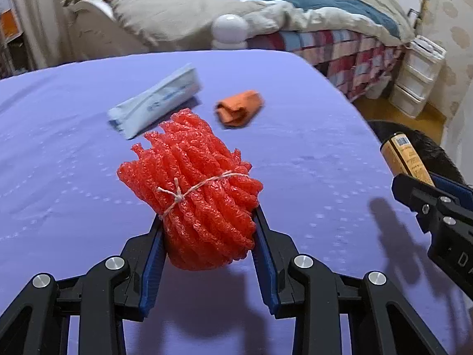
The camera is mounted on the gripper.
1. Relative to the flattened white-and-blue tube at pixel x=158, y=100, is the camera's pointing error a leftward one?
No.
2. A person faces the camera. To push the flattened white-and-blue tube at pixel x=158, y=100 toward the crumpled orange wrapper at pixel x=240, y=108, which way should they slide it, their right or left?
Left.
